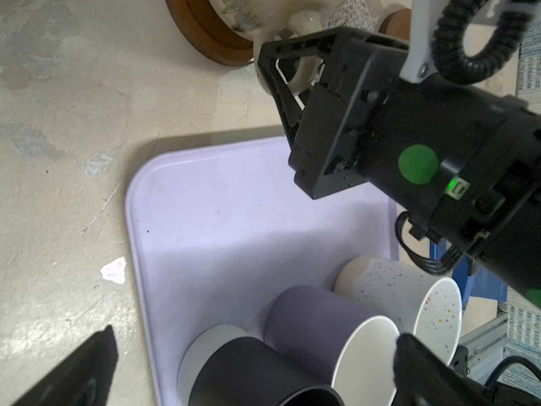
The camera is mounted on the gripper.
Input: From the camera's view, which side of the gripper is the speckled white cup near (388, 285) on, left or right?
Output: right
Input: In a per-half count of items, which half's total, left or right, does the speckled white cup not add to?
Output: left
